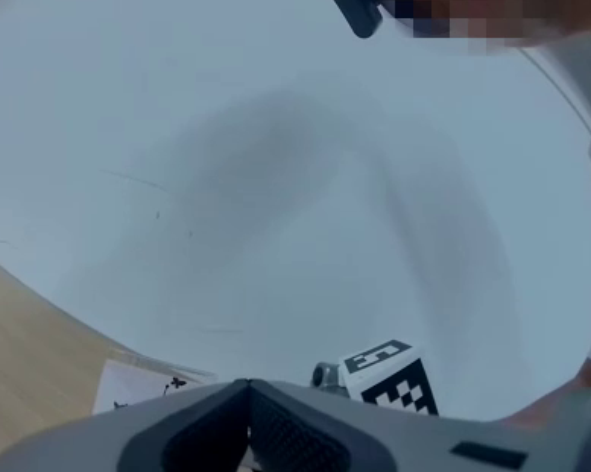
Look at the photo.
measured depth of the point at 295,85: 17.2 inches
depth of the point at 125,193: 14.2 inches
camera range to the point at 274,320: 15.0 inches
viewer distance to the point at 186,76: 15.9 inches
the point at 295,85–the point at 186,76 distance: 8.9 inches
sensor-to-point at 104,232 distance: 13.6 inches
